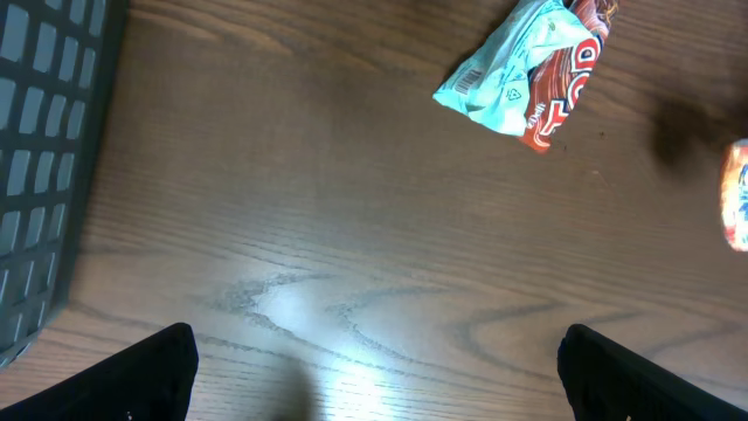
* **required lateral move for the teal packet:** right
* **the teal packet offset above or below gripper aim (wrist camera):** 2.6 centimetres up
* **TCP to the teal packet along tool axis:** 23.4 centimetres
